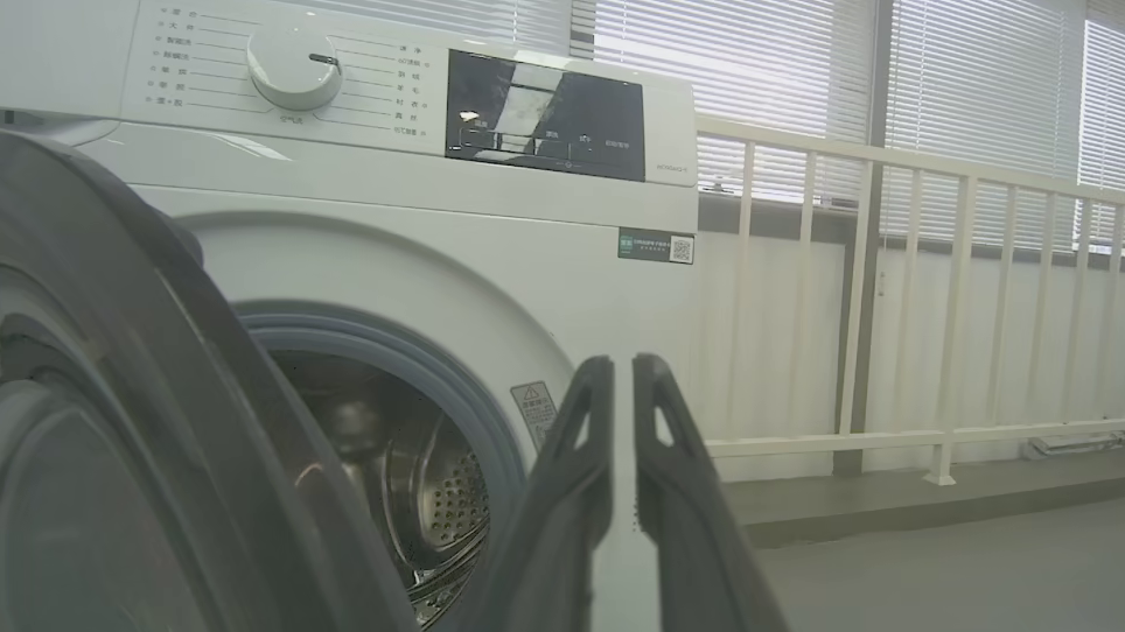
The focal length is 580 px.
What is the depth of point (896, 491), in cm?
154.3
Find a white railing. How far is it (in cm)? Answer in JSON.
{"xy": [1098, 383], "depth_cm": 176.7}
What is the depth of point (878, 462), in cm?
165.9
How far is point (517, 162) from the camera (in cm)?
41.4
